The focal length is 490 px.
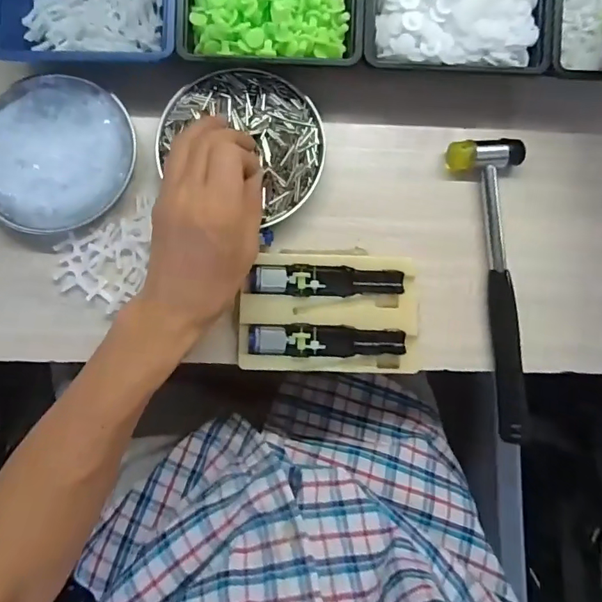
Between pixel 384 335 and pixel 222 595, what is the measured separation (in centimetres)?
22.1

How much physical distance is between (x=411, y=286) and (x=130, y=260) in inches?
9.00

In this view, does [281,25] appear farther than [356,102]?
No

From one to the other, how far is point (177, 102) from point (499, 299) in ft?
1.01

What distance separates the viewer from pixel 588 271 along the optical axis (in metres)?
0.44

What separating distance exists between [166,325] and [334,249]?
16.4 cm

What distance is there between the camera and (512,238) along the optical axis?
0.46 meters

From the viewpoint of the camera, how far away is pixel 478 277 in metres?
0.42

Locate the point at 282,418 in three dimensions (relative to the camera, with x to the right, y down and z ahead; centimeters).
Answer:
(-2.2, 11.3, 52.3)

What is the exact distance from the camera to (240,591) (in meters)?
0.38

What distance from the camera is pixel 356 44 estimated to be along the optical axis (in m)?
0.35

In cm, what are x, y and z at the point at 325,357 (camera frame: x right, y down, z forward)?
(1.6, 3.9, 39.0)

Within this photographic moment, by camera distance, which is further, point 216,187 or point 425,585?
point 425,585

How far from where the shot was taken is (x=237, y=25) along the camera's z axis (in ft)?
1.12

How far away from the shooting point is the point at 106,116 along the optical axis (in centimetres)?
36.9

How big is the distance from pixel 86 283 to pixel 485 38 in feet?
1.21

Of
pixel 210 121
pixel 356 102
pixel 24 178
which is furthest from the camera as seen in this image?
pixel 356 102

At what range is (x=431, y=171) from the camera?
0.42 metres

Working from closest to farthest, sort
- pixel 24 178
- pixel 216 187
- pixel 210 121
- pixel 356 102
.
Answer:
pixel 216 187 < pixel 210 121 < pixel 24 178 < pixel 356 102

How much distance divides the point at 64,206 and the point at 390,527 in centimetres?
36.2

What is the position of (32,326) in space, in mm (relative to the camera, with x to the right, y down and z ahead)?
(-218, 18, 382)

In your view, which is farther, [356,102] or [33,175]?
[356,102]

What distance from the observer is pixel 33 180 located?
36.1 cm
